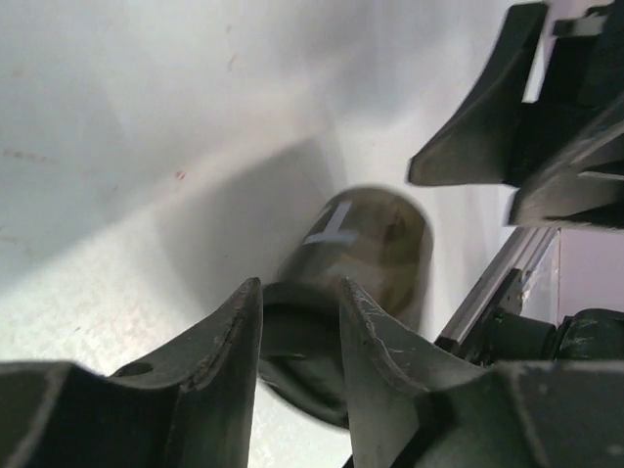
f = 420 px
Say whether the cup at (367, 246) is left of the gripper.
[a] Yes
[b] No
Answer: b
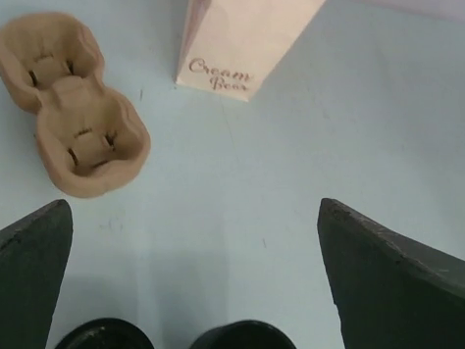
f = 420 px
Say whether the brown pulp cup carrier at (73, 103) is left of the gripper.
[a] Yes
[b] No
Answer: a
